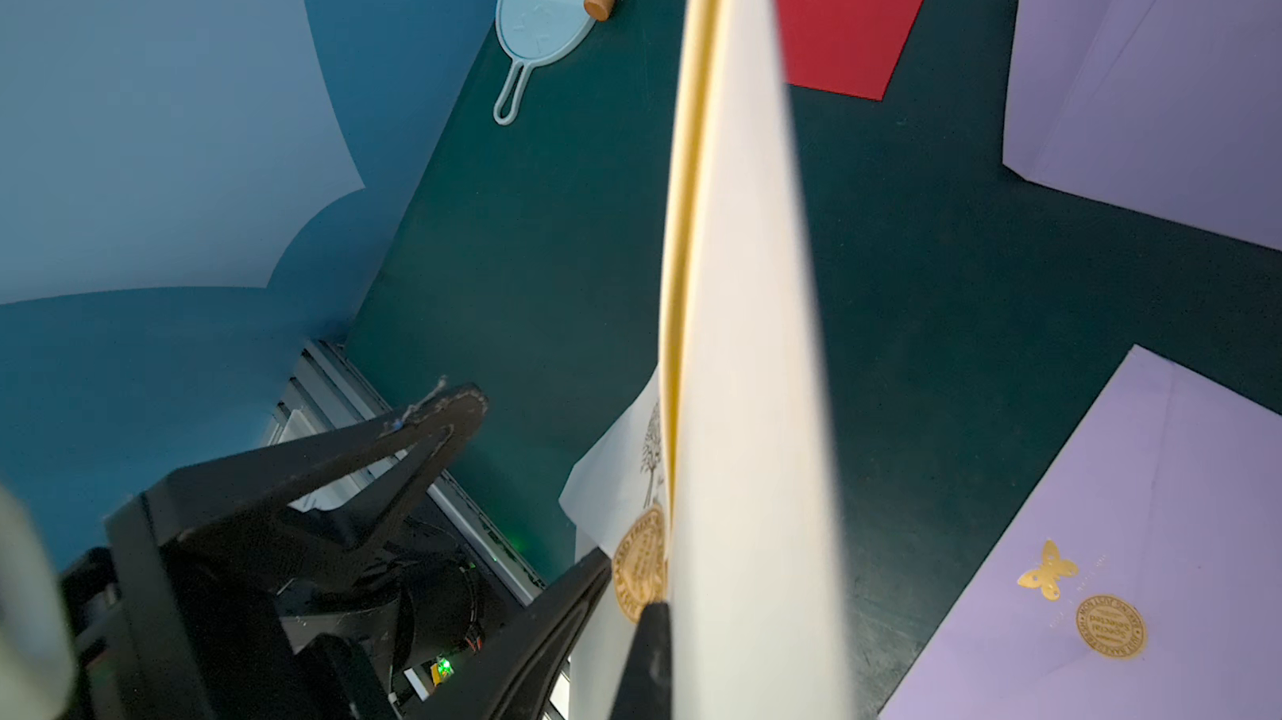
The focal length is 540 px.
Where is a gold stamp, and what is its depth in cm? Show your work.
Pixel: (1111, 628)
Opposite edges: (1091, 647), (1132, 606)
Span in pixels = √((1132 - 1091)² + (647 - 606)²) = 58 px
Physical span ≈ 2.6 cm
Distance = focal length × physical span / span in pixels = 540 × 2.6 / 58 = 24.2 cm
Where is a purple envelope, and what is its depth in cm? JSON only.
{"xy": [1218, 25], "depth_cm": 26.4}
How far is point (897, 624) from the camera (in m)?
0.29
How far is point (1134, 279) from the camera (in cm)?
26.5
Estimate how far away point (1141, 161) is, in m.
0.27
